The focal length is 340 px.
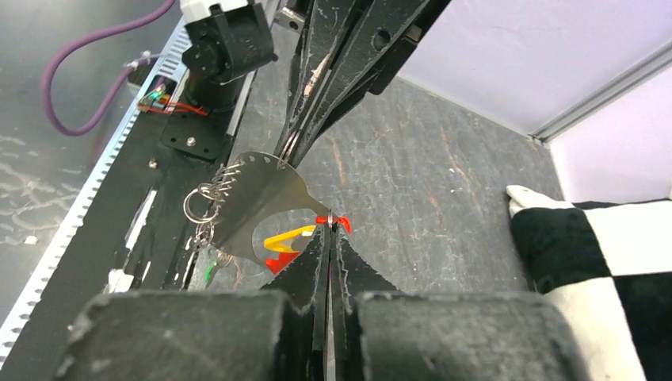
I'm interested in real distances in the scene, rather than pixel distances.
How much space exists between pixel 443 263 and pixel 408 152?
0.199 meters

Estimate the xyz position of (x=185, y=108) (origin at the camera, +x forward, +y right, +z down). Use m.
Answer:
(0.440, -0.192, -0.107)

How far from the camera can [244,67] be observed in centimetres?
37.6

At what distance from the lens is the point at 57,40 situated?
41.9 cm

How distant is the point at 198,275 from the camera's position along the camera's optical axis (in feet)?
1.210

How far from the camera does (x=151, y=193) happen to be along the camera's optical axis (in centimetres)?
38.2

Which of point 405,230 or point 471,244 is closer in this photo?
point 405,230

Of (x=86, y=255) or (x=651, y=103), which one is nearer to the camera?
(x=86, y=255)

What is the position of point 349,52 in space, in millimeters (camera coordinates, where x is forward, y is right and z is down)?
(160, 7, -65)

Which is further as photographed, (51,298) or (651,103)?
(651,103)

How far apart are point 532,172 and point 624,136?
0.188m

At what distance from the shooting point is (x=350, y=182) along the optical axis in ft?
1.696

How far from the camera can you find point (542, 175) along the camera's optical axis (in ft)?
2.488

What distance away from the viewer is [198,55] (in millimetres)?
371

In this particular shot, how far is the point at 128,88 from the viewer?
1.416 feet

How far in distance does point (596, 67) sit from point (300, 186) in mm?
828

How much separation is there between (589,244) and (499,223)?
156 mm
